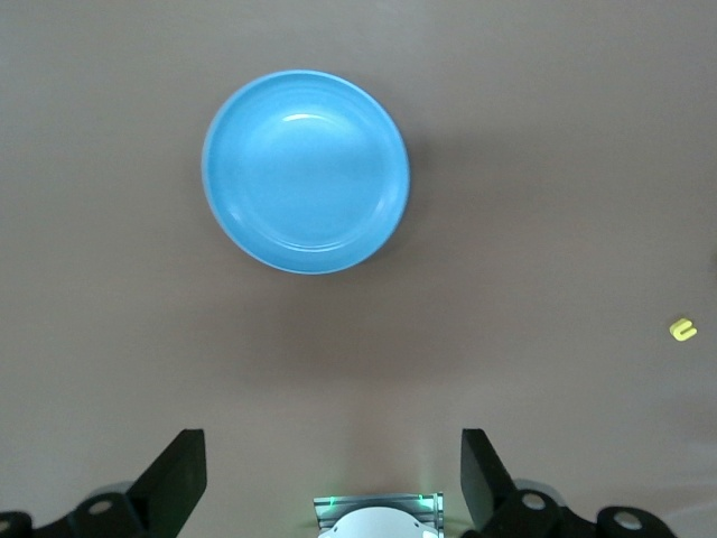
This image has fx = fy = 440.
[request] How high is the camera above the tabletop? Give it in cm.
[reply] 44.5 cm.
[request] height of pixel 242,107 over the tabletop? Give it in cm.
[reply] 1.6 cm.
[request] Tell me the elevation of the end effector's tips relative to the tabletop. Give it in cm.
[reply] 32.1 cm.
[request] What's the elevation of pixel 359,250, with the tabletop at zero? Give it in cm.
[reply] 1.9 cm.
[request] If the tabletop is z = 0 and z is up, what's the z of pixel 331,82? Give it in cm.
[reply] 1.8 cm.
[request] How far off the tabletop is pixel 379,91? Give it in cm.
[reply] 0.0 cm.
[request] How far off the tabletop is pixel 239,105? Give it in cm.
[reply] 1.8 cm.
